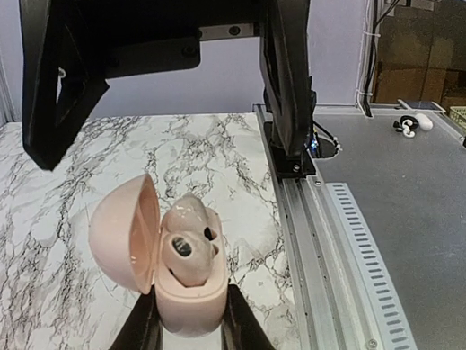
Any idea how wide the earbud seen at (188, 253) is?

1.3 cm

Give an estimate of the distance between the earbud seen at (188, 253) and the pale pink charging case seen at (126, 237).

1.7 cm

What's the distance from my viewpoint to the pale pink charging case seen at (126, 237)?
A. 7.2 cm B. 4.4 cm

A.

